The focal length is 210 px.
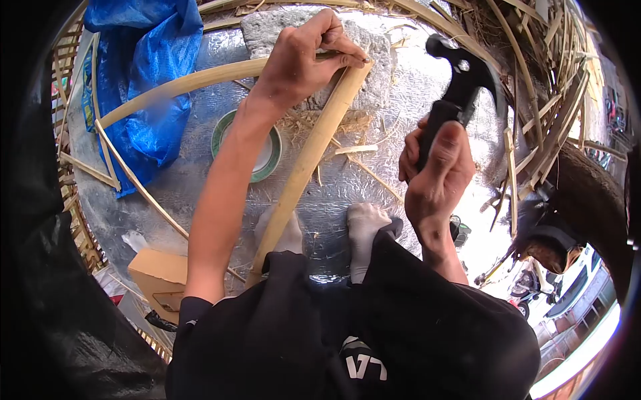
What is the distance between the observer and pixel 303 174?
0.961ft

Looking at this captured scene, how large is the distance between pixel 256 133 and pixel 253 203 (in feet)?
0.727

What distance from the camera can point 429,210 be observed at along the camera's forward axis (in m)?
0.171

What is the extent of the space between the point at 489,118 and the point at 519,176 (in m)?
0.274

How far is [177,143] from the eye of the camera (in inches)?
9.94

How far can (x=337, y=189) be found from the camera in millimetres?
398

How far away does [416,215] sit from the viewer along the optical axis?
18.5 centimetres

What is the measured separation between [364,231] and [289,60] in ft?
1.106

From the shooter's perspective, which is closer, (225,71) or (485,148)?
(225,71)

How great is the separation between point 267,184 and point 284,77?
0.795 feet

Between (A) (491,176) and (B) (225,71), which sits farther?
(A) (491,176)

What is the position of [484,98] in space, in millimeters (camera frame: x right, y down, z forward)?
(366, -230, 334)

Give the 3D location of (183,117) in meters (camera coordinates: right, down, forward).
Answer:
(-0.206, -0.112, 0.222)

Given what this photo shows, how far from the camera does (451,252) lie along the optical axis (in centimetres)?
23.9

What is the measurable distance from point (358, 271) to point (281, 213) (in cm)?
22.0

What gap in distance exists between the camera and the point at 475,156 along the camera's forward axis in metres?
0.394

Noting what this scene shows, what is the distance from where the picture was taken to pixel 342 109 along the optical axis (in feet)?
0.824

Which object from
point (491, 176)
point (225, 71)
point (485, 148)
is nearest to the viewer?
point (225, 71)

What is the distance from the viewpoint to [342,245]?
458mm

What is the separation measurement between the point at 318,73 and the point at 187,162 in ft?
1.077

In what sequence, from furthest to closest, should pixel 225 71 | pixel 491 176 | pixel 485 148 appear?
pixel 491 176
pixel 485 148
pixel 225 71

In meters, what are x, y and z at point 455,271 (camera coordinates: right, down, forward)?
(0.199, 0.118, 0.261)
